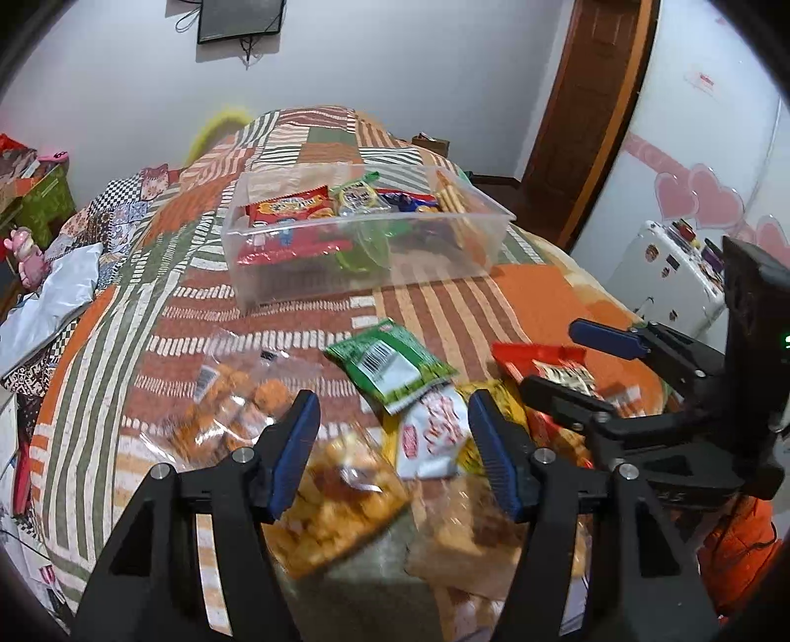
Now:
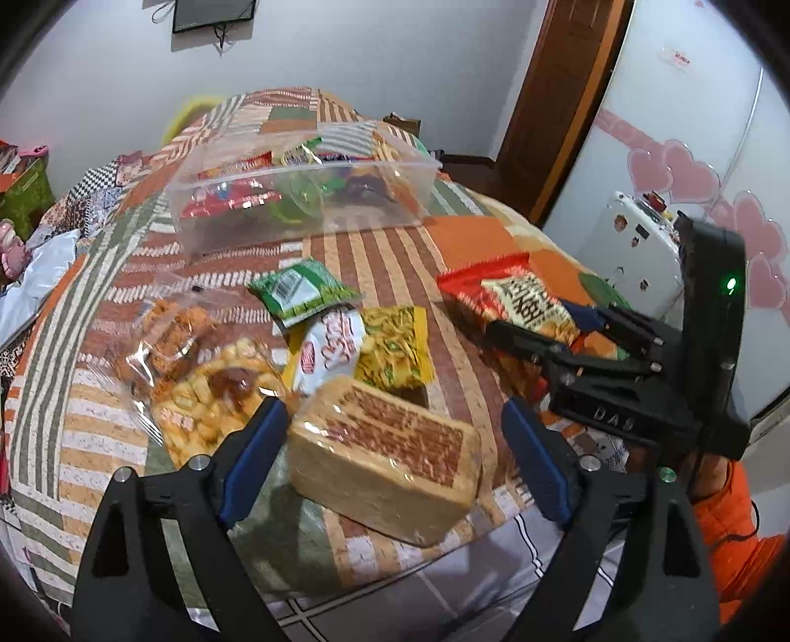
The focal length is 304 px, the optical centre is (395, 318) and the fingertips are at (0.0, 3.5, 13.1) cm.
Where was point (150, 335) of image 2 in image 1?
[221, 413]
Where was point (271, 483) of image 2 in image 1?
[378, 566]
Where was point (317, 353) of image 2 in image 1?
[419, 437]
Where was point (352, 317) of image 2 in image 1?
[453, 397]
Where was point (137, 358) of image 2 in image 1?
[208, 440]
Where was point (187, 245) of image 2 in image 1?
[242, 293]
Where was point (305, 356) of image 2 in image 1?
[407, 441]
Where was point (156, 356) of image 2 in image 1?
[232, 439]
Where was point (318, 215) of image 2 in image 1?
[387, 265]
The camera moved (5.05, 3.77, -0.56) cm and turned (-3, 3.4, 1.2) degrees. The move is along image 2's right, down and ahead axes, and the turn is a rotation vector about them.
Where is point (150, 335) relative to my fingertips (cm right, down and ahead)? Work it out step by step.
In image 1: (221, 413)
Lens distortion: too large to triangulate
Depth by eye: about 14.7 cm
Right of the camera: about -15.7 cm
Down from the camera: about 1.1 cm
From the fingertips = (right, down, depth) - fingertips = (-15.7, 1.1, 14.7) - (0.0, 3.5, 13.1) = (-15.7, -2.4, 1.6) cm
Would closing now pinch that exact spot? no
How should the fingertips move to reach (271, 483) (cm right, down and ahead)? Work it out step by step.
In image 1: (378, 566)
Lens distortion: too large to triangulate
Depth by eye: about 12.8 cm
Right of the camera: about -6.3 cm
Down from the camera: about 8.3 cm
From the fingertips = (right, down, depth) - fingertips = (-6.3, 8.3, 12.8) - (0.0, 3.5, 13.1) = (-6.3, 4.8, -0.3) cm
Would closing now pinch that exact spot? no
